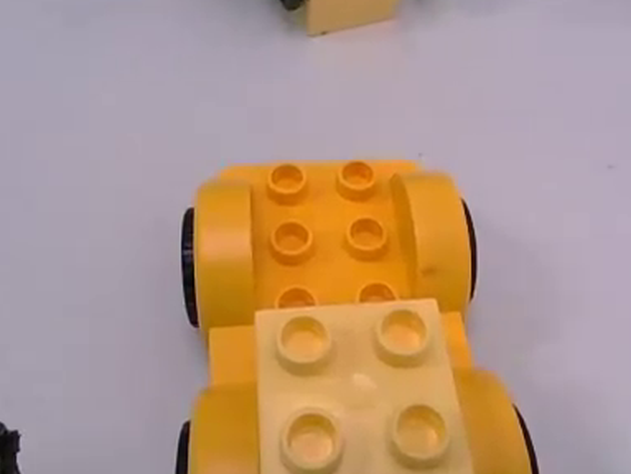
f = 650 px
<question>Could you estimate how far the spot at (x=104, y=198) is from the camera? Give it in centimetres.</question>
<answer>17.3 centimetres</answer>
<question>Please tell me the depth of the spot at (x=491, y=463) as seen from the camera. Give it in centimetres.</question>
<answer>10.3 centimetres</answer>
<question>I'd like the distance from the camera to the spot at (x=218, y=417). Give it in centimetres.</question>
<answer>10.5 centimetres</answer>
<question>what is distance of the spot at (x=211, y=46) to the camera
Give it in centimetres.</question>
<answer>20.8 centimetres</answer>
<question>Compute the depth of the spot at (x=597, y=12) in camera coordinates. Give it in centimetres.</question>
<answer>22.4 centimetres</answer>
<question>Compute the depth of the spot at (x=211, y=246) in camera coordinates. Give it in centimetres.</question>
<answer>12.8 centimetres</answer>
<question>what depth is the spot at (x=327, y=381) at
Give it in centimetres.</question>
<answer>10.4 centimetres</answer>
